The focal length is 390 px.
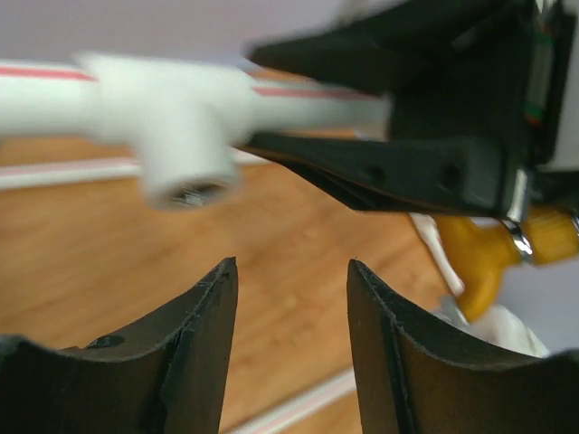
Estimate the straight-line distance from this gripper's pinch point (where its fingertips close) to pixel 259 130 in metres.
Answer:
0.065

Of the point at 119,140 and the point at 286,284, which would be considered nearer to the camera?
the point at 119,140

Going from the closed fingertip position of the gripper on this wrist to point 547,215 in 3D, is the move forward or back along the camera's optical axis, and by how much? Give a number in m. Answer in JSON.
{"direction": "forward", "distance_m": 0.054}

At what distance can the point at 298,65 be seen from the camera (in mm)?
187

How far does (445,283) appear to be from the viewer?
2.513 ft

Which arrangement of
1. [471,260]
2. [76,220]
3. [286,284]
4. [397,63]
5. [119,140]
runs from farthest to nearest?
[286,284] > [76,220] > [471,260] > [397,63] > [119,140]

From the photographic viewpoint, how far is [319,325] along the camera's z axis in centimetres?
59.2

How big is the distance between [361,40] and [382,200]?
6.9cm

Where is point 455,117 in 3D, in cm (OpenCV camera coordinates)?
(6.5, -3.9, 15.1)

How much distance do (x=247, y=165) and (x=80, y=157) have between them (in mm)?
252

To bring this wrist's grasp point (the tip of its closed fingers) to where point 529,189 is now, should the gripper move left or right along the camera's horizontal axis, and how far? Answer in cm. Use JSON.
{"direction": "right", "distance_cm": 7.8}

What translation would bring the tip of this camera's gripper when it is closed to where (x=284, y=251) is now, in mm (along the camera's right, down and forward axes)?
(-9, 37, 475)

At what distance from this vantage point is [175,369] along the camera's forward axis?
0.220ft

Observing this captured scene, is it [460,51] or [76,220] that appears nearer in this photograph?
[460,51]

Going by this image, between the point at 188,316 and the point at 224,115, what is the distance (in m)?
0.094

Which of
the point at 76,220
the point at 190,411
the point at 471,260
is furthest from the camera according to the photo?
the point at 76,220

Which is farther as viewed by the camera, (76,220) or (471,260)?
(76,220)

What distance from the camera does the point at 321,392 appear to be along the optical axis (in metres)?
0.537

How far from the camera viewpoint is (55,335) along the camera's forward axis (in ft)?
1.413

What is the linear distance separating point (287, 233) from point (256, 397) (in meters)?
0.252

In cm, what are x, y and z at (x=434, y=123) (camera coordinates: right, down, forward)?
(6.2, -4.0, 16.5)

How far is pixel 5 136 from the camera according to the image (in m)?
0.127

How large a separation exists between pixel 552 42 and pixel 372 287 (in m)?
0.096

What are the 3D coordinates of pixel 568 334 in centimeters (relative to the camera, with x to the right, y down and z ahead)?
(52.9, 22.4, 72.1)

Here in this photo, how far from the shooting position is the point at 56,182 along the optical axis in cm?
49.8

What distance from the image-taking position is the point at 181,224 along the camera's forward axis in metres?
0.561

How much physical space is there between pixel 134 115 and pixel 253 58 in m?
0.075
